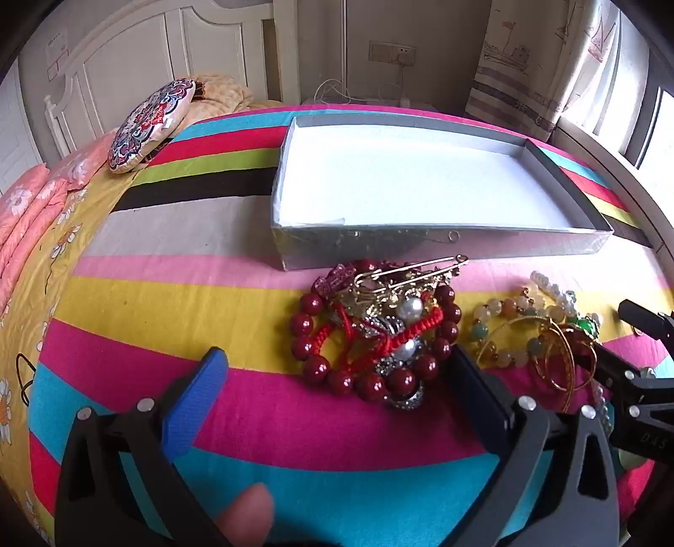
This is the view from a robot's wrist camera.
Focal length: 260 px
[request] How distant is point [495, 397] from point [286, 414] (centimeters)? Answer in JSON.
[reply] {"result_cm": 8.4}
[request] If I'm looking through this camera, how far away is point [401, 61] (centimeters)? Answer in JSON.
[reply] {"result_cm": 70.4}
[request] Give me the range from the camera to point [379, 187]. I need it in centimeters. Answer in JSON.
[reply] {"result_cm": 18.9}
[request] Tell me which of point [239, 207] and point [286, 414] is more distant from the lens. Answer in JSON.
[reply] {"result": "point [239, 207]"}
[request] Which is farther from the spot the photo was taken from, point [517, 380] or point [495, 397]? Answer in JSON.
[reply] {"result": "point [517, 380]"}
